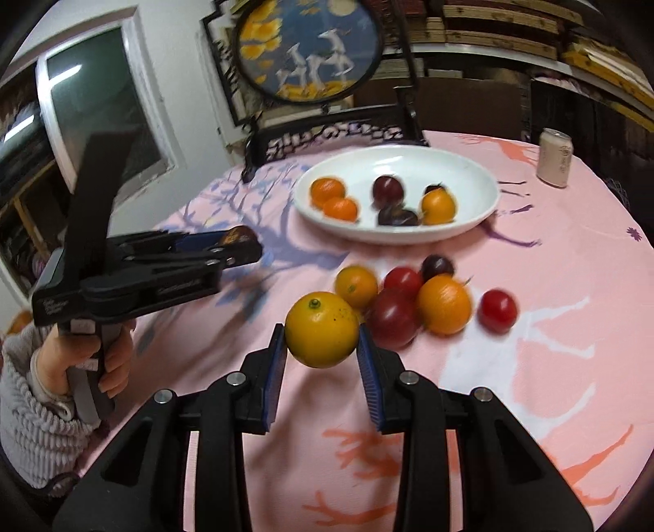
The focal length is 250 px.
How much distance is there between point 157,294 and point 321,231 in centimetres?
19.8

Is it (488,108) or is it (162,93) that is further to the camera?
(162,93)

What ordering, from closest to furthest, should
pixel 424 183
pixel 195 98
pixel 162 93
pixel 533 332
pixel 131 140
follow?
pixel 131 140 < pixel 533 332 < pixel 424 183 < pixel 162 93 < pixel 195 98

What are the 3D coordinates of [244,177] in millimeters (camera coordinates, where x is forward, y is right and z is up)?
(484, -165, 186)

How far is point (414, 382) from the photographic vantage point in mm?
71

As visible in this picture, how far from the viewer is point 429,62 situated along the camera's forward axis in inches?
31.55

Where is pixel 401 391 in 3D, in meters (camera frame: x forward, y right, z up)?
(0.070, 0.025, -0.039)

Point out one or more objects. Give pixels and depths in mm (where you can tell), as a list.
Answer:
- tablecloth [572, 287]
- yellow orange [322, 328]: 102 mm

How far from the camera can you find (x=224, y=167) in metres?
1.33

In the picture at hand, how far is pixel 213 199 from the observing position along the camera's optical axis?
47.1cm

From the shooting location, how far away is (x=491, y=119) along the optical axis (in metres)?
0.77

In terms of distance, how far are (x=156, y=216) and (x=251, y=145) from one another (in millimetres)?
941

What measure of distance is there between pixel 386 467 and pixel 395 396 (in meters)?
0.08

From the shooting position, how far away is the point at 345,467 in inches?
4.26

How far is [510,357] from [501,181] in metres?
0.29

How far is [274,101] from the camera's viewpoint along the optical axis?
0.43 m

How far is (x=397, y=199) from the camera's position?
26.2 centimetres

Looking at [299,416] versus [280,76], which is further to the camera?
[280,76]
